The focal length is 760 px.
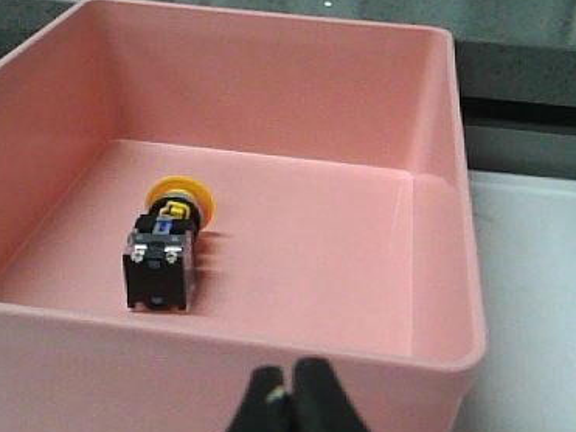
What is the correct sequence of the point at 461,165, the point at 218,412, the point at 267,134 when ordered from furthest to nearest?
the point at 267,134 → the point at 461,165 → the point at 218,412

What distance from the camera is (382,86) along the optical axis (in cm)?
49.2

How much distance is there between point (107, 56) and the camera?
1.673ft

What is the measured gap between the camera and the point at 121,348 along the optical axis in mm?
233

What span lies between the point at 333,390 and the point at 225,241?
33.5 centimetres

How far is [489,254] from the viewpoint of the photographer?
1.462 feet

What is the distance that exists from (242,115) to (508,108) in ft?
0.587

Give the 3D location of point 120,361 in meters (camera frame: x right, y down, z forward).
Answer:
(-0.052, 0.045, 0.236)

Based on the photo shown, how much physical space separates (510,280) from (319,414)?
34.9 centimetres

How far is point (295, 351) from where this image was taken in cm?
22.3

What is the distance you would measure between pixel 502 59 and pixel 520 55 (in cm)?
1.2

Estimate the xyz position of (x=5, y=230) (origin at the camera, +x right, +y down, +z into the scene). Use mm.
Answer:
(-149, 8, 406)

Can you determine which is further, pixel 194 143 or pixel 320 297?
pixel 194 143

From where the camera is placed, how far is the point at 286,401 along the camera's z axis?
99 mm

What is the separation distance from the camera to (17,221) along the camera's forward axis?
0.418 meters

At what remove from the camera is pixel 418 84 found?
487 millimetres

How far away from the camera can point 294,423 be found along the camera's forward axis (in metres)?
0.094

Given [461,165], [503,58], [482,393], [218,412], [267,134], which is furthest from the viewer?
[267,134]

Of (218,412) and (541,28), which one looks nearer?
(218,412)

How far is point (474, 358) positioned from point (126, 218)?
0.281m

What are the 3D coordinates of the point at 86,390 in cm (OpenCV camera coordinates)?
(-6.5, 5.6, 24.6)

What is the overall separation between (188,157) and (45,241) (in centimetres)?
12.8
